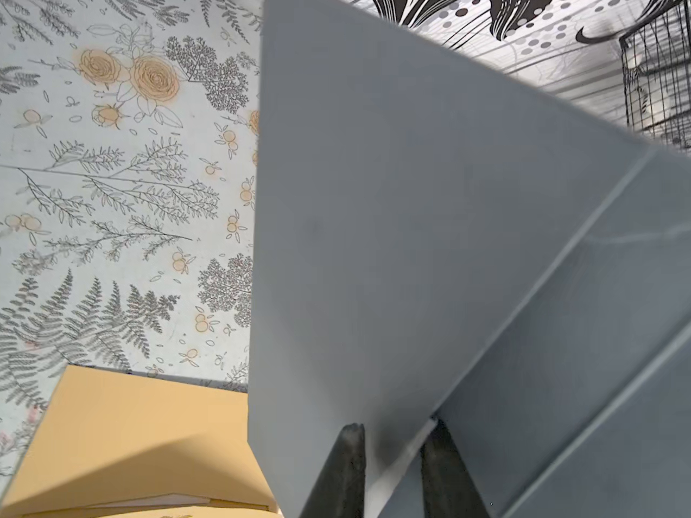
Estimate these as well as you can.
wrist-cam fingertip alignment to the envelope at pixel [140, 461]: 20.9 centimetres left; 21.5 centimetres down
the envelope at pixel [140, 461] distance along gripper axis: 13.1 centimetres
